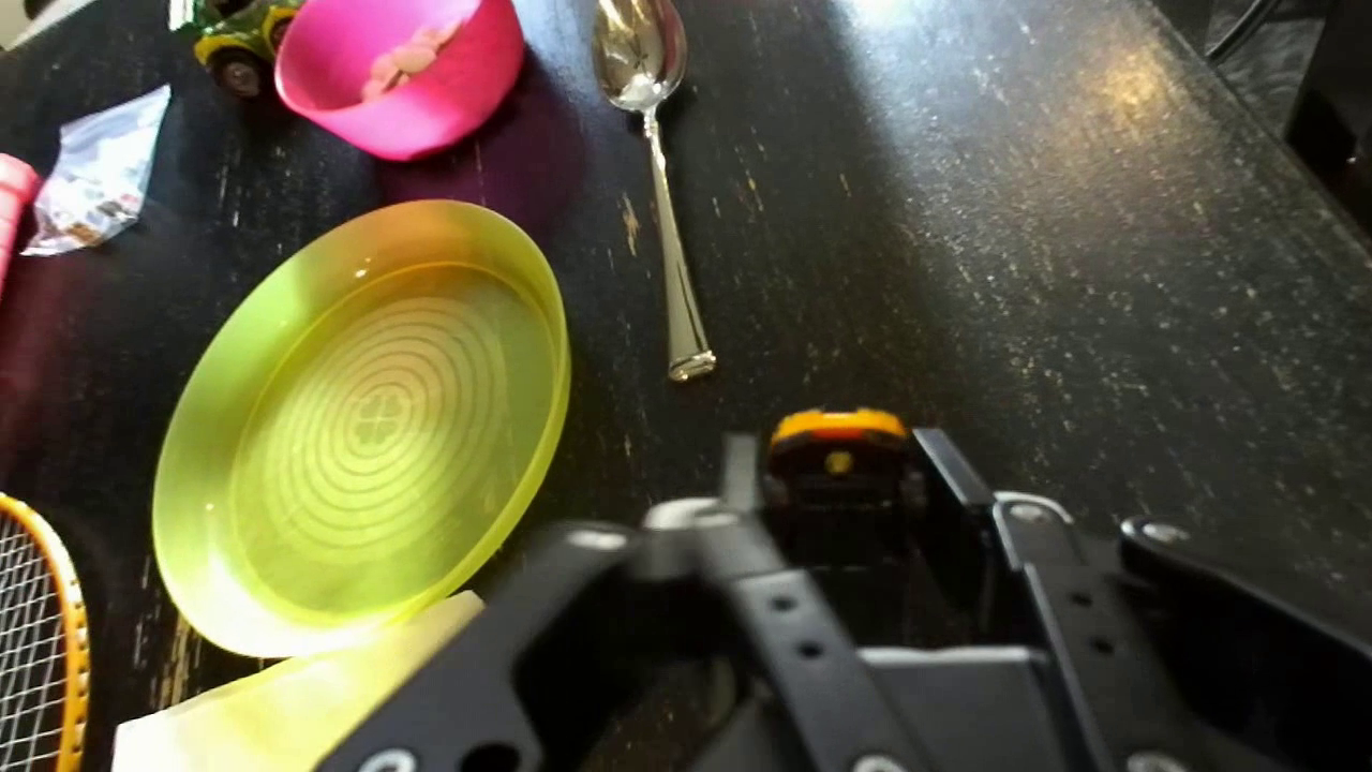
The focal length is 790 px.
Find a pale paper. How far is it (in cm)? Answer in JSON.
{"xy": [300, 691], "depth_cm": 26.9}
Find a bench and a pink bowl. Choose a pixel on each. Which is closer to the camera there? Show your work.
Bench: at (1072, 269), depth ~ 24.4 cm
Pink bowl: at (461, 98), depth ~ 35.3 cm
Compare the depths: 24.4 < 35.3
Answer: bench
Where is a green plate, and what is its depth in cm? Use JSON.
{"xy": [375, 430], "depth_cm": 31.9}
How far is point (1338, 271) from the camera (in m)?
0.22
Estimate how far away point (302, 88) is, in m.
0.37
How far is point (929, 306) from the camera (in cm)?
25.6
